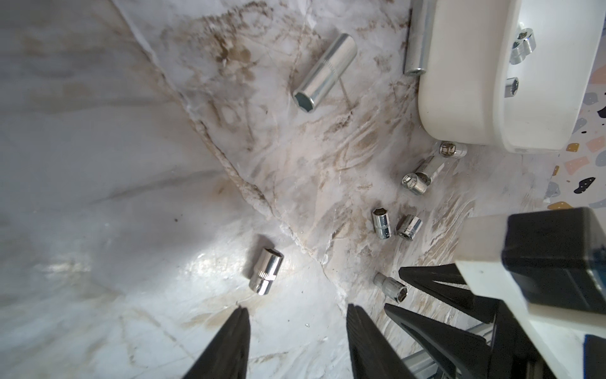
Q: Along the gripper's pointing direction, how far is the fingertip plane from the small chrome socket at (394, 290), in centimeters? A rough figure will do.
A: Around 8 centimeters forward.
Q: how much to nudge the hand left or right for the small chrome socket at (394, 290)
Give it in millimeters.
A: 88 millimeters right, approximately.
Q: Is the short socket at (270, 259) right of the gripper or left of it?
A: Left for the short socket at (270, 259).
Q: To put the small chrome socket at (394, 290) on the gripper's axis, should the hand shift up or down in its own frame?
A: You'd move down.
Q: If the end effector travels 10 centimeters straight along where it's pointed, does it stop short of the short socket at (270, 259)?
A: No.
